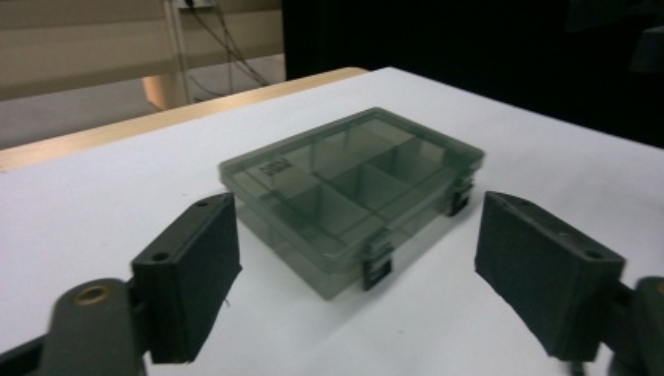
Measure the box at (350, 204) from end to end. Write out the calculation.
Actual span ≈ 20.5 cm
Endpoints: (261, 237), (483, 156)
Span in pixels = √((483 - 261)² + (237 - 156)²) = 236 px
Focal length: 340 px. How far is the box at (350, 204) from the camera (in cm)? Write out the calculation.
Depth = focal length · actual span / span in pixels = 340 · 20.5 / 236 = 29.5 cm
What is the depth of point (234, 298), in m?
0.223
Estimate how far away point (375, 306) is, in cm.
22.5
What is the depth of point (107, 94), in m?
2.061
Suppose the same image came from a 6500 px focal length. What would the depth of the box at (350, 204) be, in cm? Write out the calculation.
Depth = focal length · actual span / span in pixels = 6500 · 20.5 / 236 = 564.6 cm
